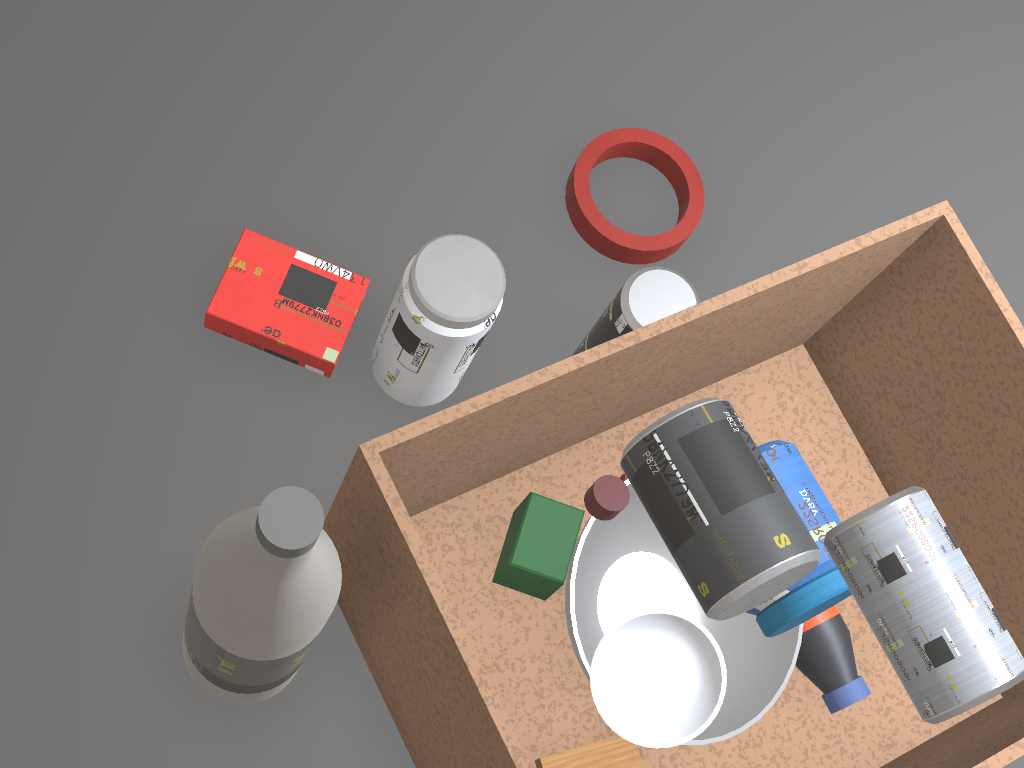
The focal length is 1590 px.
How far do you reckon the block at (538, 546) is from the bottle at (260, 597)? A rough figure will do. Say it as you would aloud.
Twenty-six centimetres
Which is more close to camera, the bottle at (260, 597) or the spot at (249, 98)?
The bottle at (260, 597)
Find the distance between the spot at (258, 309) and the can at (719, 508). A rough figure will do. Say it as you would aloud.
Thirty-five centimetres
distance from camera to the jar at (438, 319)? A rough figure will do. Say it as you would aloud.
Ninety-four centimetres
What distance separates the can at (719, 508) from the camera? A rough figure will do. Say it as you would aloud.
Eighty-eight centimetres
